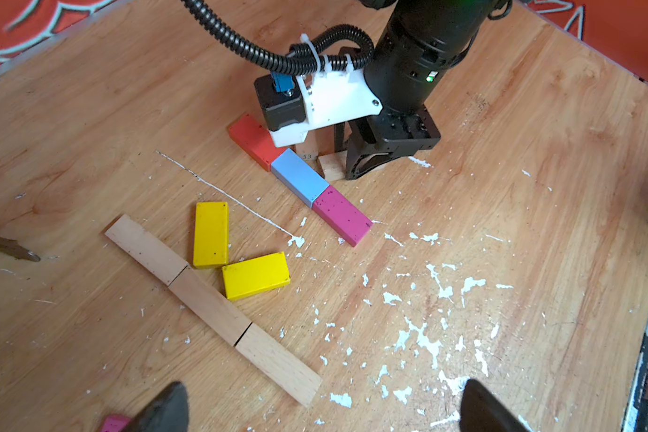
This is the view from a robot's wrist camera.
The planar move that aligns the end effector with the orange block at [251, 136] is 7.9 centimetres to the left and 0.7 centimetres up.
The yellow block at [251, 276] has a depth from the camera of 28.8 centimetres.
To line the gripper up with the magenta block at [333, 206], it needs to move 0.9 centimetres to the right.
Looking down the gripper's axis, the fingertips are behind the orange block at [251, 136] by 28.3 centimetres.
The approach depth from the fingertips to the magenta block at [333, 206] is about 23.3 centimetres.
The lateral offset of the yellow block at [251, 276] from the gripper fingertips is 6.6 centimetres to the left.
